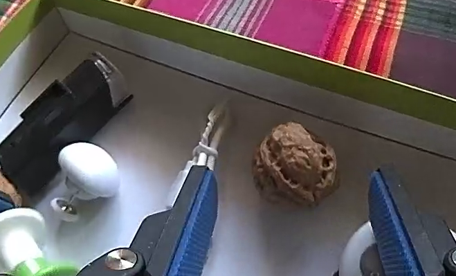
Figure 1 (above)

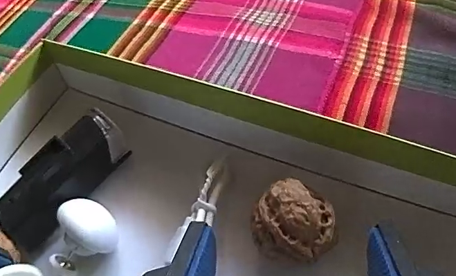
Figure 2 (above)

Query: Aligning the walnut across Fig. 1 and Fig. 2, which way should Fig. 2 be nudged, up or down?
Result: up
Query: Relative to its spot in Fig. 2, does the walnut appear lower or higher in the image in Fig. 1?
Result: higher
